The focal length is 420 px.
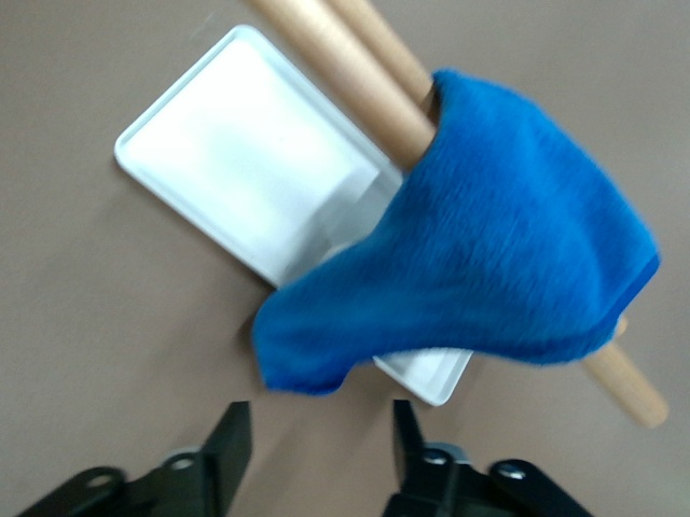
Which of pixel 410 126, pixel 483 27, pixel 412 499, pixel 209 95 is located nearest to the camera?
pixel 412 499

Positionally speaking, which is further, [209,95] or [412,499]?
[209,95]

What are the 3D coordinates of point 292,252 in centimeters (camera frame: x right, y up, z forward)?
(-3.1, 0.6, 23.7)

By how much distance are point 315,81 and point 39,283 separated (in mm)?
182

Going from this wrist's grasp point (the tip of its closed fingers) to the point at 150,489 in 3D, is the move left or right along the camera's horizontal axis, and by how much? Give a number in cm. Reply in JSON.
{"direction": "left", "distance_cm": 4.2}

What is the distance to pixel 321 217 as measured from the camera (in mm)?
247

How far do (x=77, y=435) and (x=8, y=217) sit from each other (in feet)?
0.336

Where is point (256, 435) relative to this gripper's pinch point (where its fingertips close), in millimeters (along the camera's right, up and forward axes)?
(-39, -30, 58)

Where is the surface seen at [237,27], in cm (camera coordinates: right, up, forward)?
(-6.2, 13.2, 23.3)

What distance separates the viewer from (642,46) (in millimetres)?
424

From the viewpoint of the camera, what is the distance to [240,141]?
22.9cm

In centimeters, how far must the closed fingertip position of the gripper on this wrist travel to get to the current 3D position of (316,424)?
8.0

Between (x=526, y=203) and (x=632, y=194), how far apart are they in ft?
1.140

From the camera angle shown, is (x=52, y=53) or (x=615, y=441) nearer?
(x=52, y=53)

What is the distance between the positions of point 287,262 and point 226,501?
130 millimetres

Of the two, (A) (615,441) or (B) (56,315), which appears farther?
(A) (615,441)

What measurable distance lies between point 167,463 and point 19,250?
5.22 inches

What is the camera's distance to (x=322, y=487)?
23.6 cm

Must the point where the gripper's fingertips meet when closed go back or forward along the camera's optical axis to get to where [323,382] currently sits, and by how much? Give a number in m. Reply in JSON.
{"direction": "forward", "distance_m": 0.040}

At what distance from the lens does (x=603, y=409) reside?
35.0cm

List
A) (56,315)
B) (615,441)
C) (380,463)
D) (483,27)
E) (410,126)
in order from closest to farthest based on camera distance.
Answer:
(410,126) < (56,315) < (380,463) < (483,27) < (615,441)

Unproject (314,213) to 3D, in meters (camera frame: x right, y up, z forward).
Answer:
(-0.020, 0.029, 0.245)

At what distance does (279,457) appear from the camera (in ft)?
0.745

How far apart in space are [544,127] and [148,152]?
0.180 metres

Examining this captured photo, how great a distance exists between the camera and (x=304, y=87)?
0.813 ft

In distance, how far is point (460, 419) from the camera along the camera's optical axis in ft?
0.930

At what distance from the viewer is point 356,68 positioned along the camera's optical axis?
0.367 feet
